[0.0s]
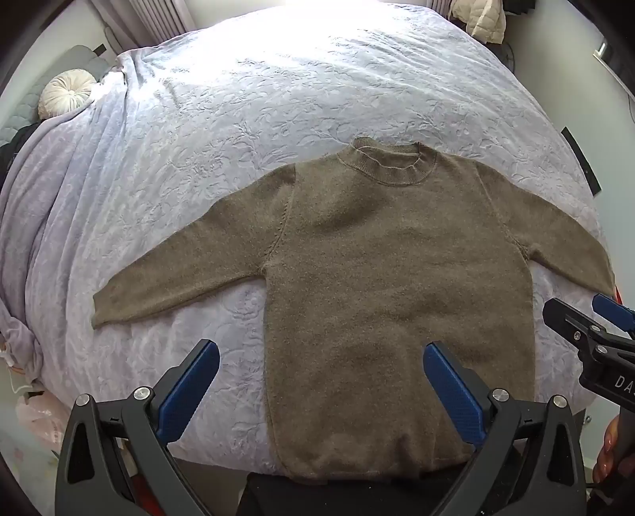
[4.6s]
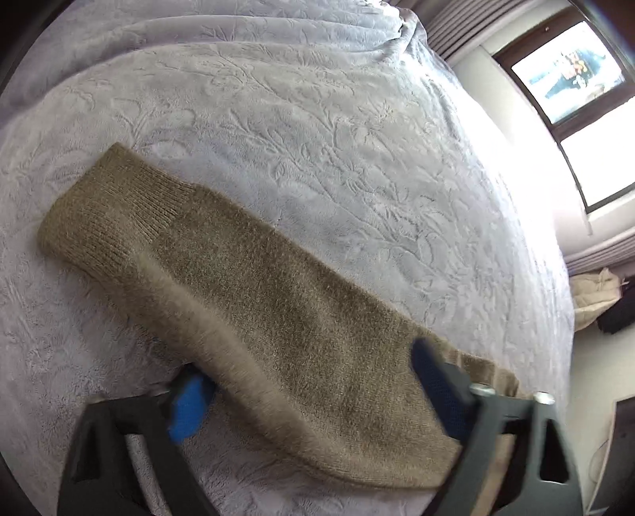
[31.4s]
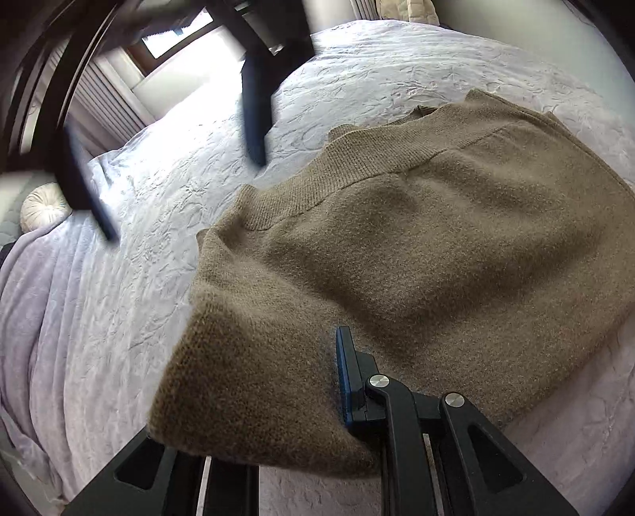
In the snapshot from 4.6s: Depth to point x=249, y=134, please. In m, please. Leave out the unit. 0.151
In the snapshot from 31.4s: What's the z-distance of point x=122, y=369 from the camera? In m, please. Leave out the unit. 0.268
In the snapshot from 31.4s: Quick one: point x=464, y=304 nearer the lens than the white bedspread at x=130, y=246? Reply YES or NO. YES.
